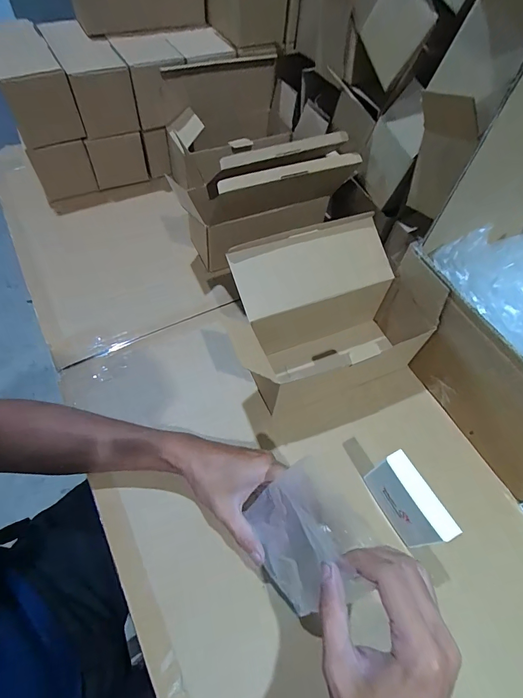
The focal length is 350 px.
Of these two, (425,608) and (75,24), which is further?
(75,24)

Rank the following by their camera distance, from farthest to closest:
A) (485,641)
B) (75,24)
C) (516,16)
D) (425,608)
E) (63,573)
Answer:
(75,24) > (63,573) > (485,641) > (516,16) > (425,608)

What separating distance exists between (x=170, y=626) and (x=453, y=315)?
1.460ft

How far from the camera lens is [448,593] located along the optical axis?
1.240 feet

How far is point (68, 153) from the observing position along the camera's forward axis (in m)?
0.591

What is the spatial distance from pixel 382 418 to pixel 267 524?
22.4 centimetres

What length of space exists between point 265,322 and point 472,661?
406 mm

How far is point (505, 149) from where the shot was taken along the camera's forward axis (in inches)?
14.92

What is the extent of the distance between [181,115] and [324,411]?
560mm

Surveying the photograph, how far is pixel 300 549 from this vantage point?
0.304 m

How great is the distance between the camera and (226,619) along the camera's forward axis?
348mm

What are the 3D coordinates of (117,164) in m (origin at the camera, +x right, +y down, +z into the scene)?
(-0.265, -0.338, 0.647)

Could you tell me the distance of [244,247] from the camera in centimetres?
43.4

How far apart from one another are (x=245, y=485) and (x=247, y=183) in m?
0.348

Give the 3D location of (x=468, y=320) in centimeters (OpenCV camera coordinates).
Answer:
(23.1, -3.2, 39.9)

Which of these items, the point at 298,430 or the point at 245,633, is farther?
the point at 298,430

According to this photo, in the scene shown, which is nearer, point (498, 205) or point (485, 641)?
point (485, 641)

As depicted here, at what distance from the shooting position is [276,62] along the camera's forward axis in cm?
64.2

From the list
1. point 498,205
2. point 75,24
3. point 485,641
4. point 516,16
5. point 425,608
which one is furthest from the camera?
point 75,24

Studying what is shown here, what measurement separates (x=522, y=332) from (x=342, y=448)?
0.777ft

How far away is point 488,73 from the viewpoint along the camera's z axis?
0.356m

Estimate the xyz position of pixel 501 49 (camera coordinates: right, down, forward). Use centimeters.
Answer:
(22.8, -28.4, 33.8)

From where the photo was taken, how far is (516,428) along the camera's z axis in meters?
0.400
